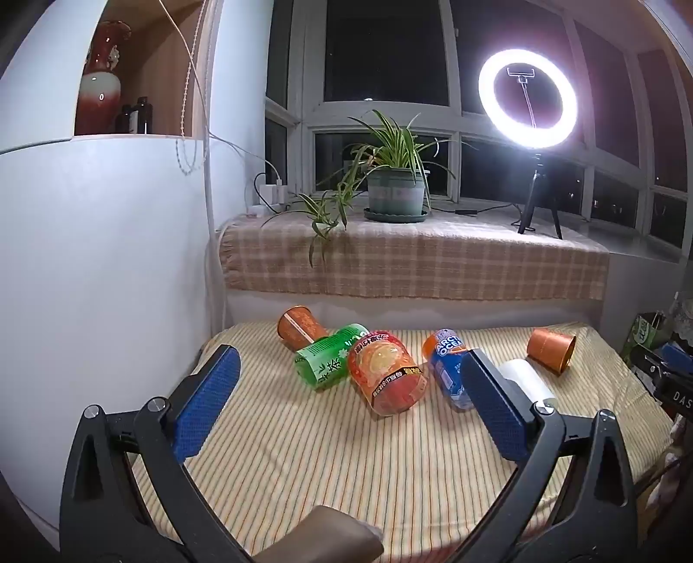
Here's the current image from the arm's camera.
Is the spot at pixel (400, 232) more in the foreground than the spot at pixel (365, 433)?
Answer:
no
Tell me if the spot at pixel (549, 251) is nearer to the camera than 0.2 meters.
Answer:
no
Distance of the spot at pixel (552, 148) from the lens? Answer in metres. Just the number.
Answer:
0.431
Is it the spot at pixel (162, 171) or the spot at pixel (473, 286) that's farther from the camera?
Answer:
spot at pixel (473, 286)
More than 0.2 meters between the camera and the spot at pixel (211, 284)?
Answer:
yes
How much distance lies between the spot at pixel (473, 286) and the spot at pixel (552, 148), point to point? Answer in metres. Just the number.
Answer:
0.397
